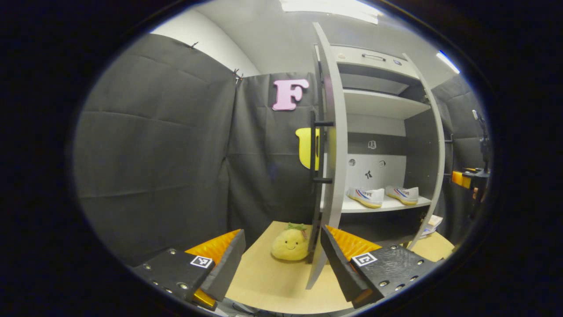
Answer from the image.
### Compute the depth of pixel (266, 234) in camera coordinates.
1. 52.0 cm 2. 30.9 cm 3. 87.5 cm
3

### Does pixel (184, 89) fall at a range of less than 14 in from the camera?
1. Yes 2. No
2

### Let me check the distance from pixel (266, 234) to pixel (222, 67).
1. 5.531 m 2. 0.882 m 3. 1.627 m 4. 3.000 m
3

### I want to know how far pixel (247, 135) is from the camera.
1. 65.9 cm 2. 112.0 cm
2

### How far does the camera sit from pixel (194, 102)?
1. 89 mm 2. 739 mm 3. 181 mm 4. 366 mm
2

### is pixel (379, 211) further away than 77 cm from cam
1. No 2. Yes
1

